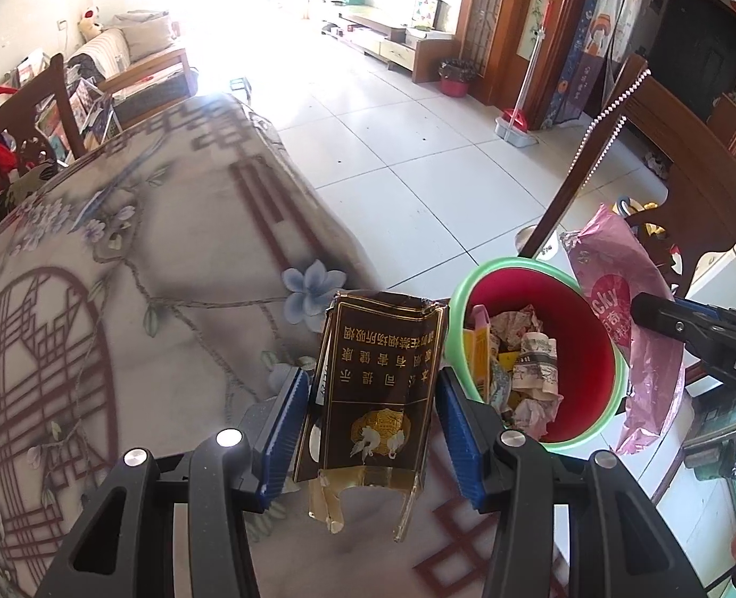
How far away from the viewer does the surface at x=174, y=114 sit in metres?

The depth is 0.416 m.

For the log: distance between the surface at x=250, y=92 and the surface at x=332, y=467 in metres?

Just about 2.528 m.

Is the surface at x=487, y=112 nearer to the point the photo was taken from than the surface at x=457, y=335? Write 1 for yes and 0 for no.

0

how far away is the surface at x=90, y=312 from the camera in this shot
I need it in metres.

I'd say 0.238 m.

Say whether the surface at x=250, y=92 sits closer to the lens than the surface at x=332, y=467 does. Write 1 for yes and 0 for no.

0

